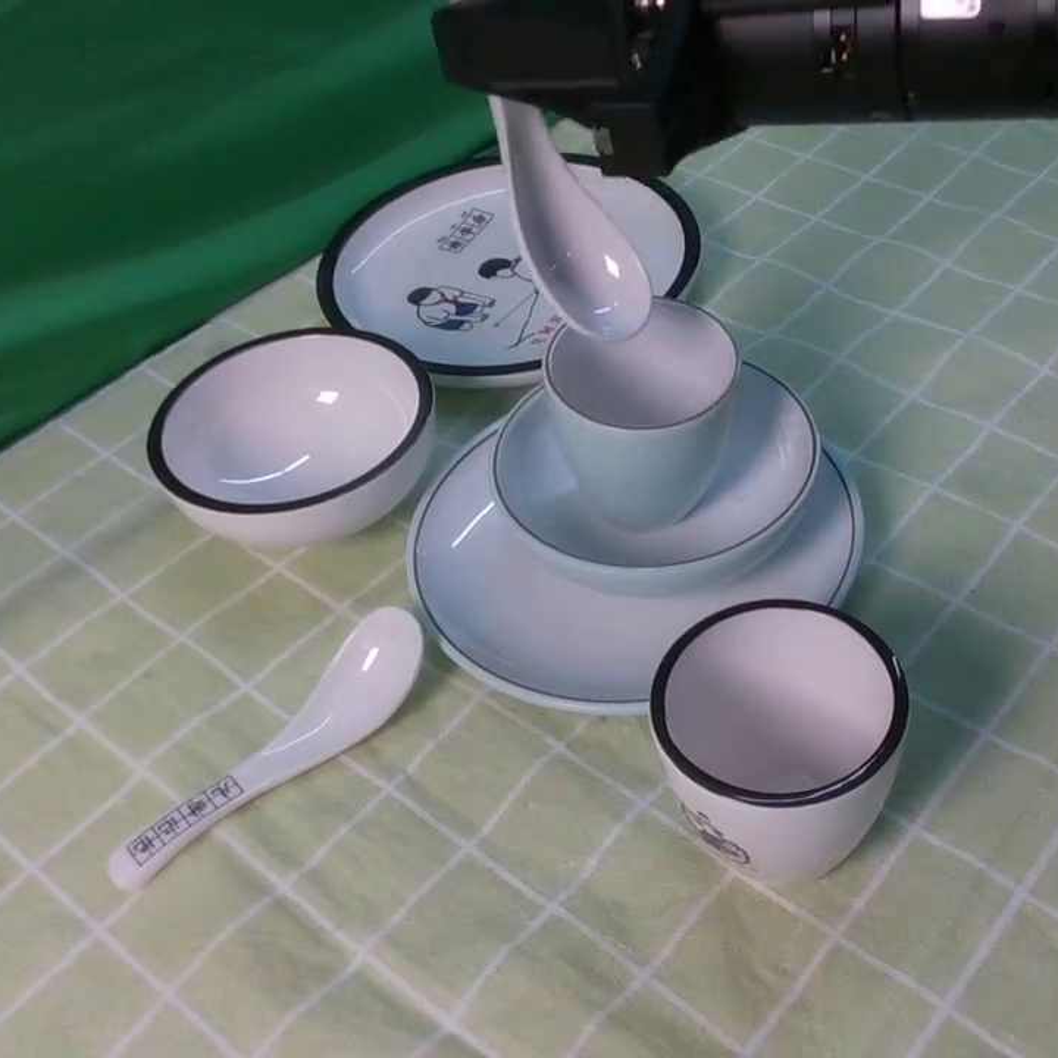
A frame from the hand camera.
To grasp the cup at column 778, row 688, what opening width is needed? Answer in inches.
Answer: 3.0
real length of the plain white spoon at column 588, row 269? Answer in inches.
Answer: 3.3
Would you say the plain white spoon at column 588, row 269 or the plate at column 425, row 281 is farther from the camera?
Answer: plate
